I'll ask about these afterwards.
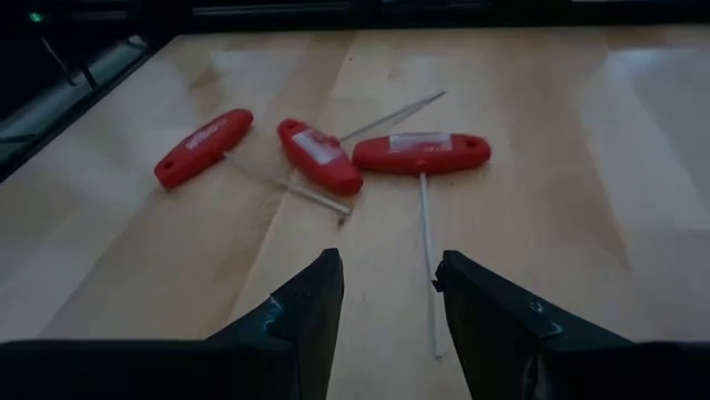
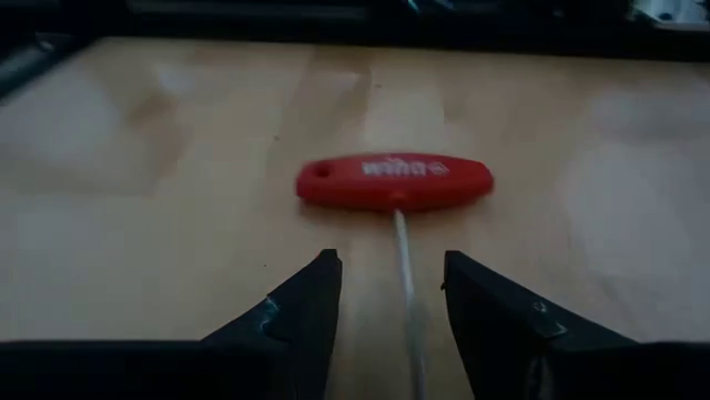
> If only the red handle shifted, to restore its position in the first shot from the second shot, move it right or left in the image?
left
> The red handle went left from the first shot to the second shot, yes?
no
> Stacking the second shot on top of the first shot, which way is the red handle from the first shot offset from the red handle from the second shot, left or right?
left
